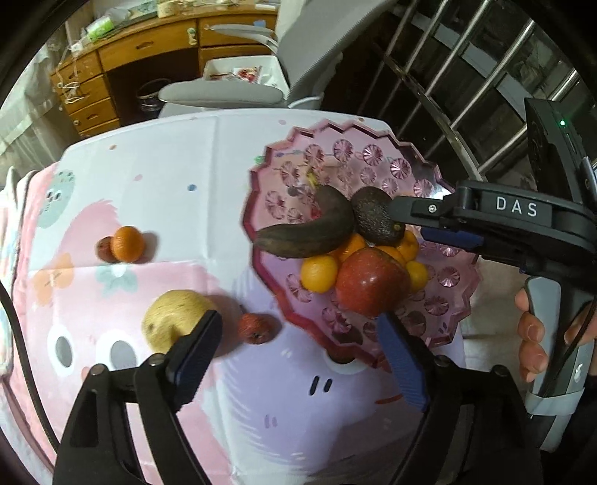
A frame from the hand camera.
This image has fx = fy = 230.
Of pixel x=376, y=355 and pixel x=430, y=205, the shallower in depth is pixel x=430, y=205.
From the lens, pixel x=254, y=113 is about 326 millimeters away.
The z-distance from the camera to pixel x=345, y=81 is 651 millimeters.
Measured from the camera, pixel x=178, y=174 is 264 millimeters away.
The distance from the camera to pixel x=356, y=369 is 222 millimeters.
The camera sees pixel x=261, y=194 at a depth of 200 millimeters.
